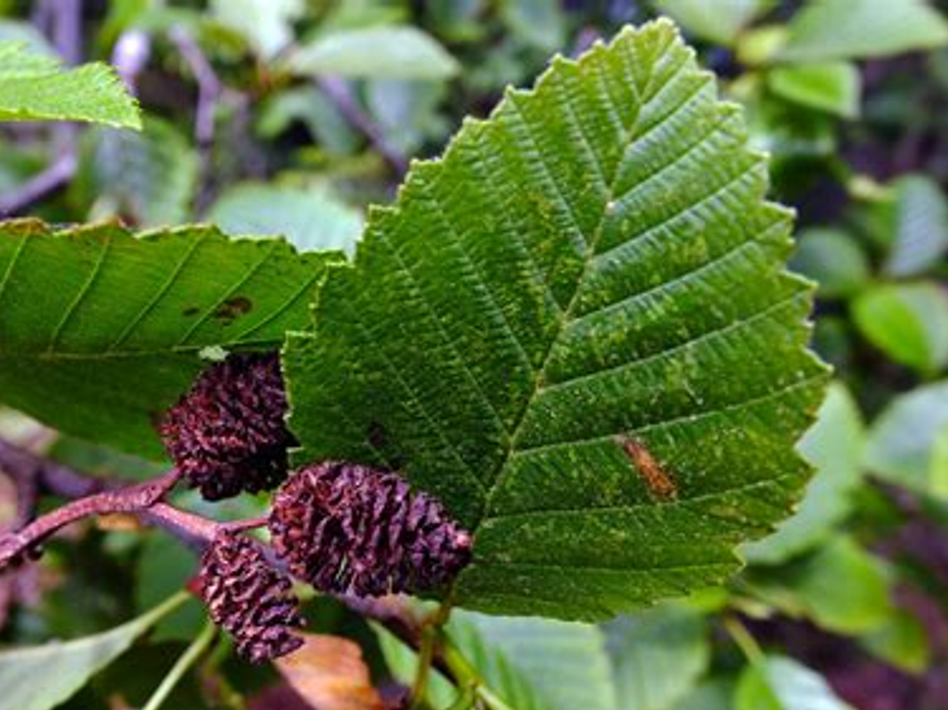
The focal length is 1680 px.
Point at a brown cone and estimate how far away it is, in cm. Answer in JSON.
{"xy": [365, 531], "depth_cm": 16.0}
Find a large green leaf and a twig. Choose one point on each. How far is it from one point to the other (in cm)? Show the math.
Large green leaf: pixel (580, 337), depth: about 16.1 cm
Twig: pixel (74, 514), depth: about 17.2 cm
Offset across the image: about 5.4 cm
Depth offset = 17.2 - 16.1 = 1.1 cm
Straight-line distance = sqrt(offset across the image^2 + depth offset^2) = sqrt(5.4^2 + 1.1^2) = 5.5 cm
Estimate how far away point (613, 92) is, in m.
0.157
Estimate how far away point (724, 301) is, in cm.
15.4
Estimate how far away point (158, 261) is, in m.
0.163
